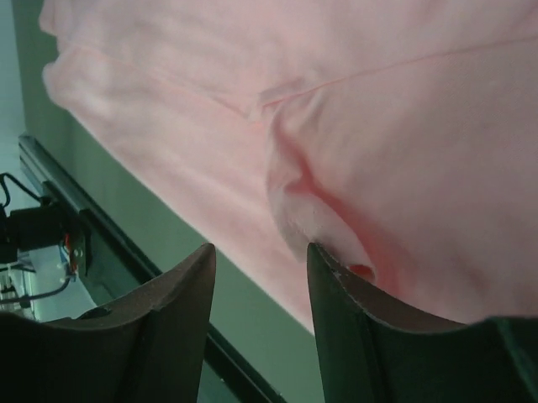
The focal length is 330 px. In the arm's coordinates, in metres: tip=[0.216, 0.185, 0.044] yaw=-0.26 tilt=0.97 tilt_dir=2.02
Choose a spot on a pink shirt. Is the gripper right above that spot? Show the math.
Pink shirt: pixel (294, 109)
Going straight down, the gripper lands at: (292, 238)
Offset right in the picture ≈ -0.011 m
Offset up in the picture ≈ 0.063 m
Picture right, in the arm's axes = (cos(yaw), sin(yaw)) = (cos(-0.26), sin(-0.26)) = (0.966, -0.257)
Picture up, in the arm's axes = (-sin(yaw), cos(yaw)) = (0.257, 0.966)
Move = offset right * picture right + offset up * picture up = -0.011 * (0.966, -0.257) + 0.063 * (0.257, 0.966) = (0.006, 0.064) m
New position = tip + move = (0.216, 0.185) + (0.006, 0.064) = (0.222, 0.249) m
Distance to move = sqrt(0.006^2 + 0.064^2) = 0.064 m
Lined up (within 0.02 m)? 0.064 >= 0.02, so no
